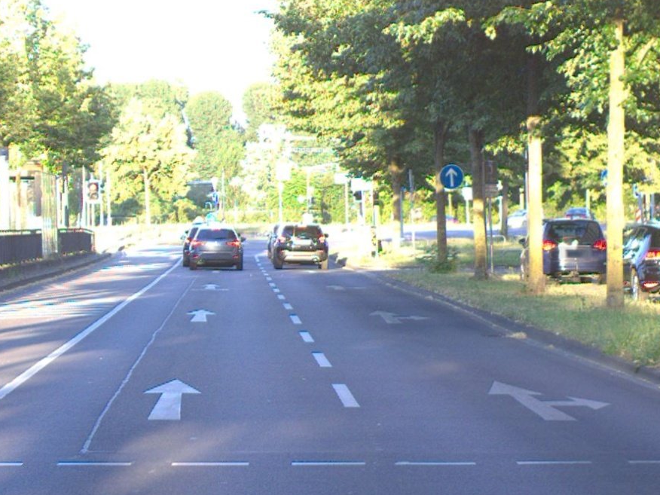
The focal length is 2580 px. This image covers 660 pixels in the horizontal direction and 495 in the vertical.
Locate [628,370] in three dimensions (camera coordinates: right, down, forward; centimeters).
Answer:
(300, 123, 2609)

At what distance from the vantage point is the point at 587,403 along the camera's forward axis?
70.2 feet

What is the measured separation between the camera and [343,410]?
2007cm

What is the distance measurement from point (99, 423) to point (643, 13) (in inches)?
783

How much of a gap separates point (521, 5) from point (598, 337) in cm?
899

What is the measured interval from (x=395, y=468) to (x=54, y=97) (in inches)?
2065

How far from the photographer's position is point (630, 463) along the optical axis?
52.0 feet

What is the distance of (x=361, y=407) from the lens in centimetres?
2040

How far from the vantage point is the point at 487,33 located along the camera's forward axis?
43.5 meters

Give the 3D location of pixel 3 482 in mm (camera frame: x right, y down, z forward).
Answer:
(-1860, 1334, 14666)

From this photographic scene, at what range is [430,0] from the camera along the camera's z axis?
4599 cm

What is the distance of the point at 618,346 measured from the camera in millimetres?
28580

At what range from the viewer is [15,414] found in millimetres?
19681

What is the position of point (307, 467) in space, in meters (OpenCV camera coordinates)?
(-0.13, 1.33, 15.73)

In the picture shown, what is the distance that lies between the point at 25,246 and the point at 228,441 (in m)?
47.7

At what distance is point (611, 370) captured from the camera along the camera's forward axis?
2619cm
